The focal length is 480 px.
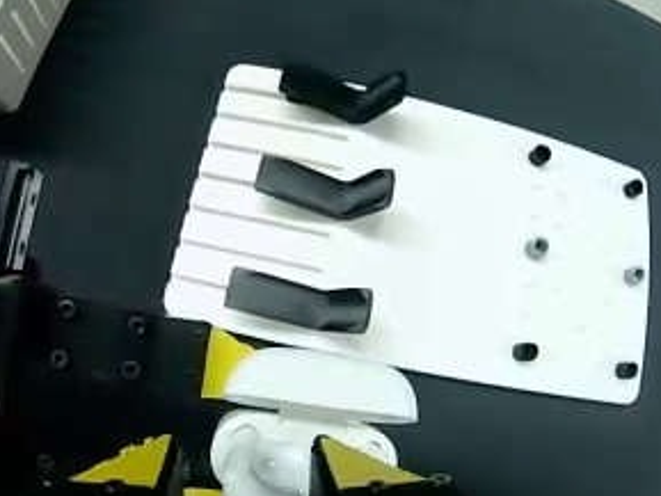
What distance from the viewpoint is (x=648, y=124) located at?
31.9 cm

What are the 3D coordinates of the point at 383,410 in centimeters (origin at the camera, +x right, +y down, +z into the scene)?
(1.3, 3.8, 11.1)

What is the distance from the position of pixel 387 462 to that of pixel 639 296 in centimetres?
24.4

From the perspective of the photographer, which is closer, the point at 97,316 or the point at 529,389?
the point at 97,316

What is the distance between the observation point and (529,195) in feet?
0.92

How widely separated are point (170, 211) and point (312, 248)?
0.09 m

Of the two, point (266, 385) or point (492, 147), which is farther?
point (492, 147)

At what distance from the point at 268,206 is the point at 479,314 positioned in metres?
0.13

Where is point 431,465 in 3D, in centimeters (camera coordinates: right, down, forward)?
(6.0, 12.0, 24.7)

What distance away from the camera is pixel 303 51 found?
30.0 centimetres

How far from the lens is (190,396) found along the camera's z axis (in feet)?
0.39

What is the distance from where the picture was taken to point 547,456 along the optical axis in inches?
9.97

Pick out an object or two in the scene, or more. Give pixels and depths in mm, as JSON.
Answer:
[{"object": "white earbud case", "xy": [282, 442], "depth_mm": 116}, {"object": "white board", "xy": [534, 259], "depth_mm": 271}]

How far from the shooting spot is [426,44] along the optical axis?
31.1 cm

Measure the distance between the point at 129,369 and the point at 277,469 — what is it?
47 mm

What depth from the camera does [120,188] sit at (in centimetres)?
26.6

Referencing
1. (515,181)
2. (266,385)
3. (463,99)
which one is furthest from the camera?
(463,99)

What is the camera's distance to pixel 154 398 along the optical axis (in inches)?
4.58
